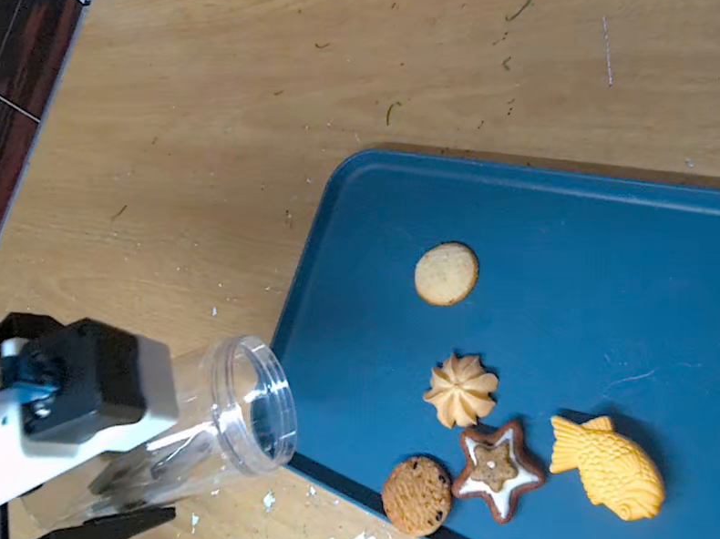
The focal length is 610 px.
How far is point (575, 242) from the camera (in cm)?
36.6
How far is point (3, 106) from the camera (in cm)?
76.9
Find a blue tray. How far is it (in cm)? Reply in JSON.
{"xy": [643, 308], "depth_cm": 33.7}
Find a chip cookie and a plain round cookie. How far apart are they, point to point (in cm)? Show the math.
Chip cookie: pixel (419, 486), depth ≈ 35.7 cm
Plain round cookie: pixel (449, 262), depth ≈ 39.7 cm
Difference in the image plane ≈ 12.5 cm
Depth difference = 39.7 - 35.7 = 4.0 cm
Straight-line distance = √(difference in the image plane² + depth difference²) = √(12.5² + 4.0²) = 13.1 cm
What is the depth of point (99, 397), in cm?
19.1
